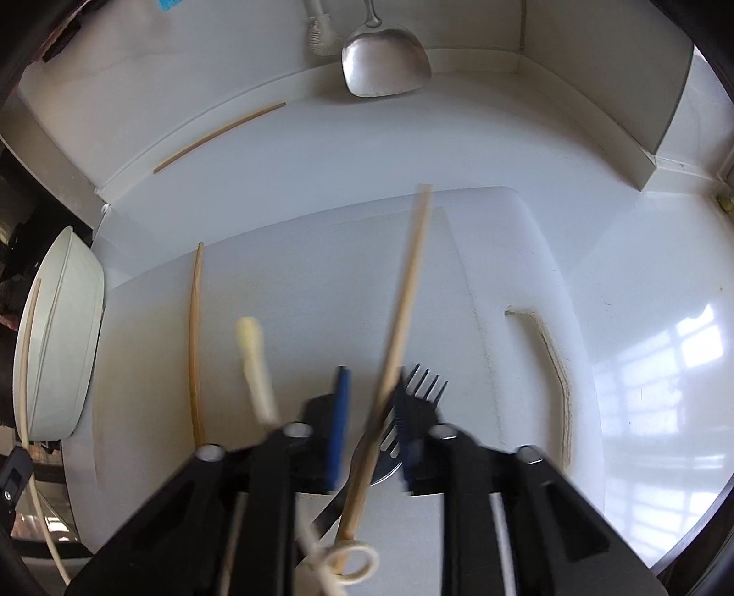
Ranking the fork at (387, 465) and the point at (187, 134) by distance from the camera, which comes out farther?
the point at (187, 134)
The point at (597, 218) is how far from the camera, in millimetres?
158 millimetres
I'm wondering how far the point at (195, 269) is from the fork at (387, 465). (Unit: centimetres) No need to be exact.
19 centimetres
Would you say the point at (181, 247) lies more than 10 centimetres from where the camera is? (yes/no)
yes
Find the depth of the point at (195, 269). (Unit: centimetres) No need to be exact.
18 centimetres
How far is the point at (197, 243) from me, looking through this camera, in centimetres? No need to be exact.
21 centimetres
